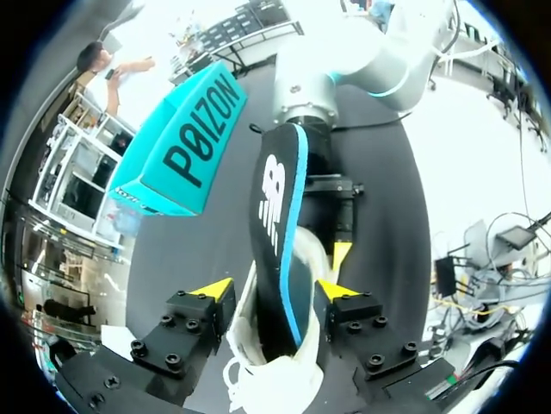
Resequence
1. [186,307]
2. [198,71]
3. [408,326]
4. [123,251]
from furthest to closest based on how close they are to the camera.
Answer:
1. [123,251]
2. [198,71]
3. [408,326]
4. [186,307]

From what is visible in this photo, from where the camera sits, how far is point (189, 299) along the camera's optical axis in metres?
0.075

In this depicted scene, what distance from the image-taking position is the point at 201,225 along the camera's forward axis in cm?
34.7

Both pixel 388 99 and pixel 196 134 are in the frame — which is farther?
pixel 196 134

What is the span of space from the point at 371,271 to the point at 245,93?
60.4 centimetres

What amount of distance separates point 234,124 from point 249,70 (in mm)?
2873

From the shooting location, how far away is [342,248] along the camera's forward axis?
195 mm

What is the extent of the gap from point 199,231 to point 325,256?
25.6 cm

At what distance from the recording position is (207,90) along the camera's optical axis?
333 millimetres

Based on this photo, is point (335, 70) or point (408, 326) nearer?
point (408, 326)

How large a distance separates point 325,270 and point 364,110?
32.6 cm

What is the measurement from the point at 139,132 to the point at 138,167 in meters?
0.117

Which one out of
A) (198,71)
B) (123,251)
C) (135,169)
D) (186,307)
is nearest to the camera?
(186,307)

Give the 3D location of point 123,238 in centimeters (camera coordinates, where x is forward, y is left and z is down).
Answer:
(199.8, 228.6, 40.1)

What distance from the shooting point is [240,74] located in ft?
7.809

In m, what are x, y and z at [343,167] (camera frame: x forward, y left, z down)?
(0.276, -0.109, -0.071)

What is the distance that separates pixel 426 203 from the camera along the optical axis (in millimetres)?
202

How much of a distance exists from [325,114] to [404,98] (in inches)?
5.30

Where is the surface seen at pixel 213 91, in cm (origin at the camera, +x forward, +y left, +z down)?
(35.5, 15.1, -29.1)

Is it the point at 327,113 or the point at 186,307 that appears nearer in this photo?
the point at 186,307

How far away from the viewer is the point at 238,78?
7.644 feet

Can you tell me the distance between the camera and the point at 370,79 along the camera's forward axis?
0.555 ft

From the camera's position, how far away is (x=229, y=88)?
1.329 ft
